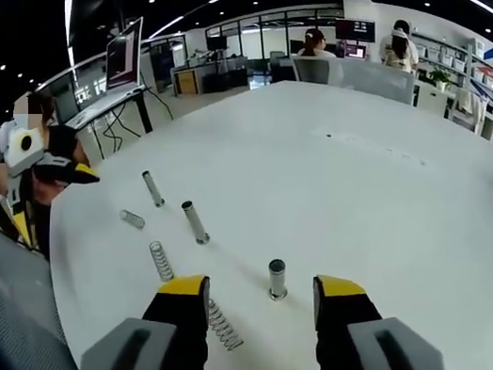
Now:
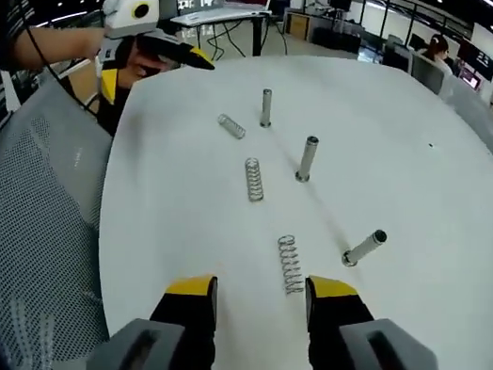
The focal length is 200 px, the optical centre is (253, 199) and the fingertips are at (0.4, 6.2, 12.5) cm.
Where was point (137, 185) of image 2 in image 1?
[80, 301]
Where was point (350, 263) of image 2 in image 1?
[279, 295]
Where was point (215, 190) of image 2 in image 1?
[135, 283]
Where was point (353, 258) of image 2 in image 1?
[279, 290]
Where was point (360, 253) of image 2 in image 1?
[280, 285]
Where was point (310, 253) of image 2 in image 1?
[237, 304]
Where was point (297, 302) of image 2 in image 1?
[241, 354]
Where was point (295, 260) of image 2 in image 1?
[221, 319]
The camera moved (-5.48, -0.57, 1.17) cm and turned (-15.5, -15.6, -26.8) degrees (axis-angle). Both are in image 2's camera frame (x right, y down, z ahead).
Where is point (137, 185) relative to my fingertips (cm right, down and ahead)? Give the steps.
Match in image 1: (80, 301)
Lens distortion: too large to triangulate
Depth: about 21.6 cm
Right of the camera: about -14.2 cm
Down from the camera: about -1.6 cm
Offset = (right, down, depth) - fingertips = (-14.2, -1.6, 21.6) - (0.4, 6.2, 12.5) = (-14.6, -7.8, 9.1) cm
Between the fingers? no
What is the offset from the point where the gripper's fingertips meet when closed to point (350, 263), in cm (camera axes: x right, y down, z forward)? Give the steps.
Match in image 1: (279, 295)
Lens distortion: too large to triangulate
Depth: about 16.2 cm
Right of the camera: about 9.0 cm
Down from the camera: about 5.9 cm
Offset = (right, down, depth) - fingertips = (9.0, 5.9, 16.2) - (0.4, 6.2, 12.5) = (8.6, -0.3, 3.7) cm
Between the fingers? no
